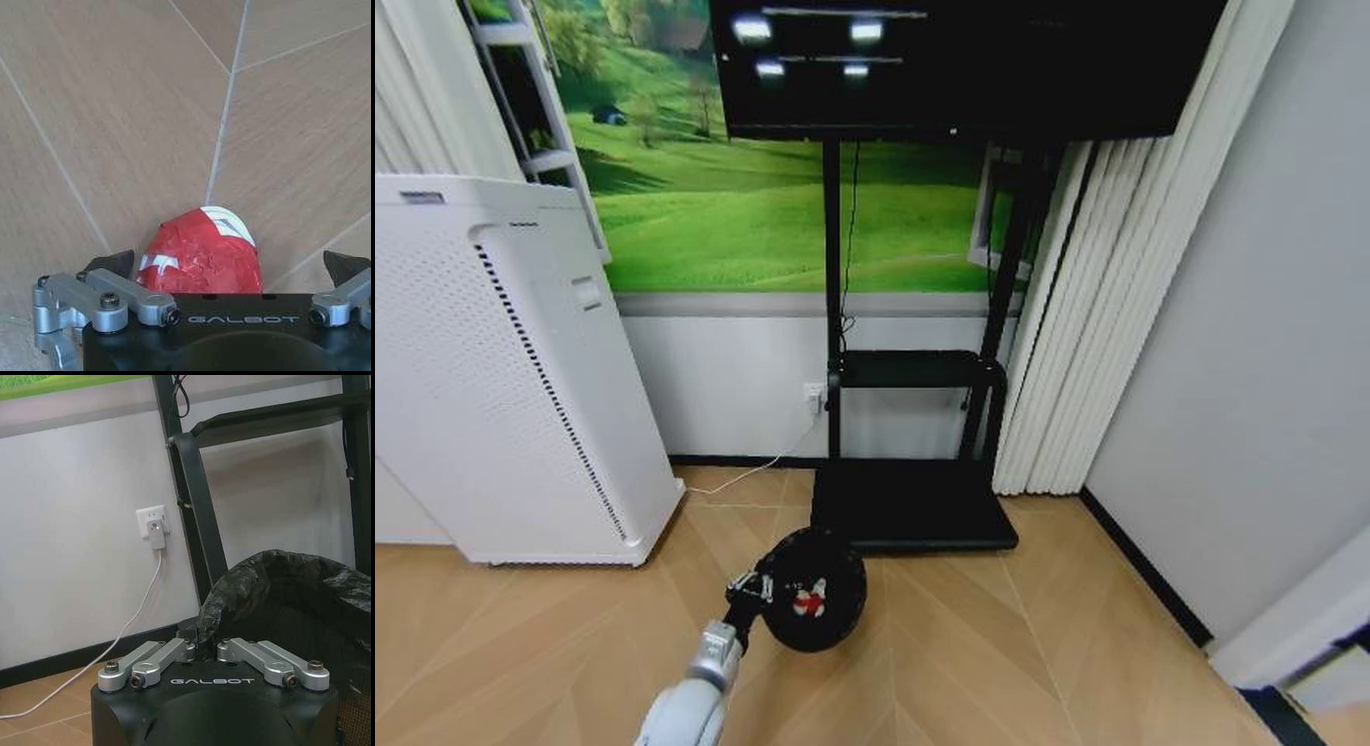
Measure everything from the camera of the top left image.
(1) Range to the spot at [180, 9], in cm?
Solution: 32.5
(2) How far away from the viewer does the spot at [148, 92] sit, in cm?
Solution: 27.9
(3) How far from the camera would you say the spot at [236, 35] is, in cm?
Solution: 32.4
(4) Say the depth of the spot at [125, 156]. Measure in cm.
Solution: 25.3
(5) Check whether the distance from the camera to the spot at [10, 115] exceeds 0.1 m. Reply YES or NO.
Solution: YES
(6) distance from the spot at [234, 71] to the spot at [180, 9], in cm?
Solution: 7.4
